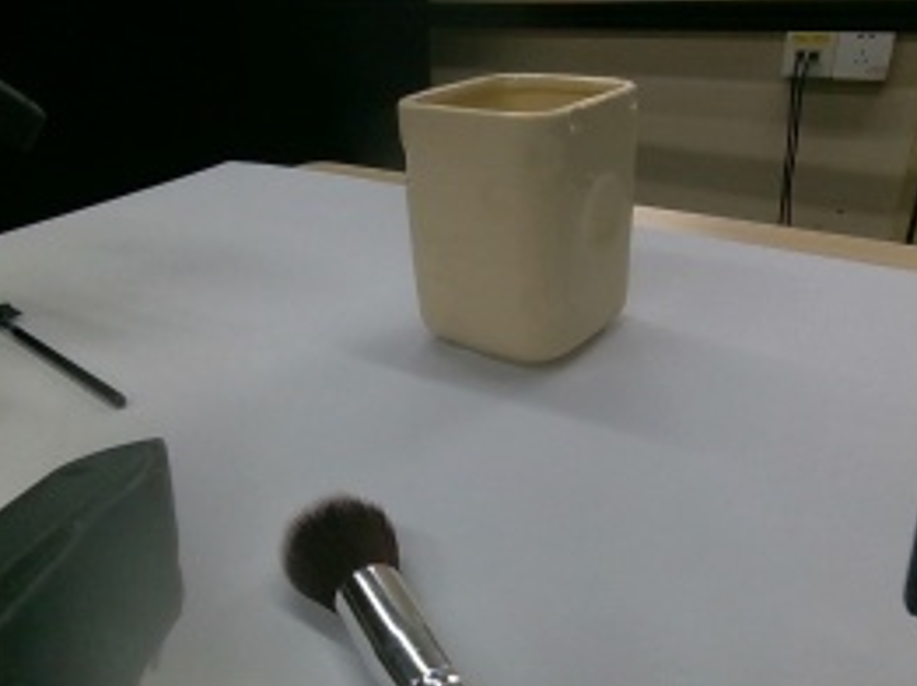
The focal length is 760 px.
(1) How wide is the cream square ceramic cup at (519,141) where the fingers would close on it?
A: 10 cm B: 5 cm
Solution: A
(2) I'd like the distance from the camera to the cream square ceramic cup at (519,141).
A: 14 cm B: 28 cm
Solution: B
